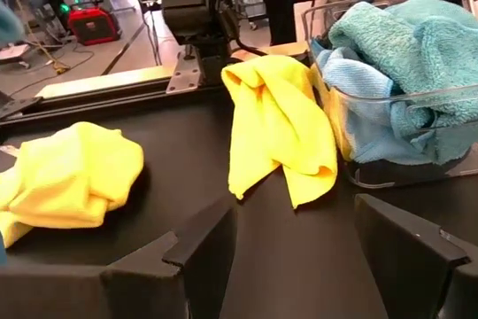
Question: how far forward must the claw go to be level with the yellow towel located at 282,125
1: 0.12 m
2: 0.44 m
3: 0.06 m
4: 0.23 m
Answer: 4

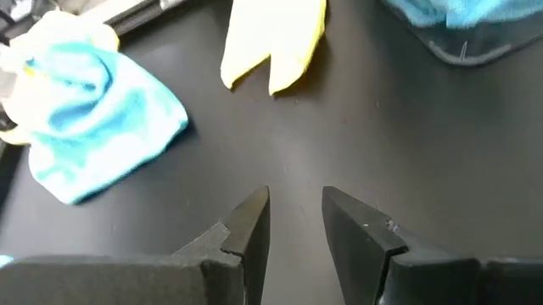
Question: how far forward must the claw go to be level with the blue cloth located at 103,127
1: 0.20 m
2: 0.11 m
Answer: 1

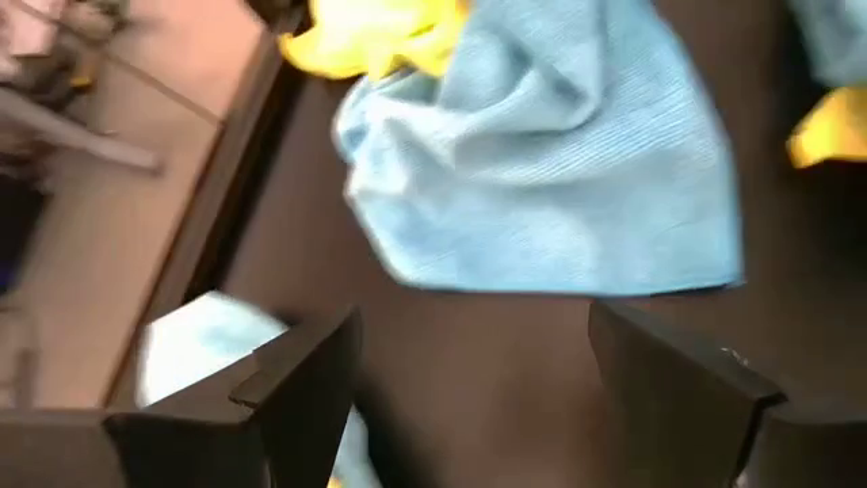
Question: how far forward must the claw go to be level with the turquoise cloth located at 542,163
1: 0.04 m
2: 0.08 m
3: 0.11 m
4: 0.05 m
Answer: 3

